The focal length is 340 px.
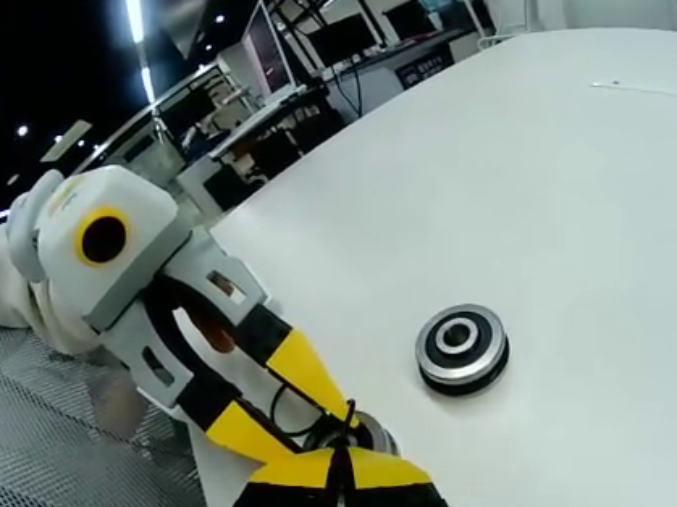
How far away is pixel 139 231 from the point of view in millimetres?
142

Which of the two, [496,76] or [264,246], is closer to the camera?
[264,246]

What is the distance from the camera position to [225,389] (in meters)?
0.13

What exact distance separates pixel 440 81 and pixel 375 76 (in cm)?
156.8

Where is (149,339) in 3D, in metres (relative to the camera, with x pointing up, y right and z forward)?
(-0.041, -0.093, 0.146)

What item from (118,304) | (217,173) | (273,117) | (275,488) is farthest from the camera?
(217,173)

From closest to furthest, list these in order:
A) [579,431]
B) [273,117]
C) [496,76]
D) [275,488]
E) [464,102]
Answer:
[275,488], [579,431], [464,102], [496,76], [273,117]

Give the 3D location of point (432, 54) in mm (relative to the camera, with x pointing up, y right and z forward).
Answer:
(1344, 621, 1946)

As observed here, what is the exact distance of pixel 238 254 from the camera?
415 millimetres

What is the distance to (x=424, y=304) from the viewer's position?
19.5 centimetres

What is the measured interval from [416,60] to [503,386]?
7.454ft

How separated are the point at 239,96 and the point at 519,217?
4582mm

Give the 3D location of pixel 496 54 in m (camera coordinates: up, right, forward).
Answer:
(0.503, 0.388, 0.676)

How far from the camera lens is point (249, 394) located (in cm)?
20.7

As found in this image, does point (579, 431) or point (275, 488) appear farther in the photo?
point (579, 431)

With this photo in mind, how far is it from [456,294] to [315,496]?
0.14 metres

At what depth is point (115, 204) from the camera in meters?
0.13

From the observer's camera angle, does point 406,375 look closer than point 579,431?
No

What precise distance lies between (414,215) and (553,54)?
57.4 cm

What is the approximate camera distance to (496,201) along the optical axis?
0.770ft

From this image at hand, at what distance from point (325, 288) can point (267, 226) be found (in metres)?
0.21

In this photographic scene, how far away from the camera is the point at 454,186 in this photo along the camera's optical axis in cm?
28.0

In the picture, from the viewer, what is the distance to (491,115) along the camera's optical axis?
0.37 metres
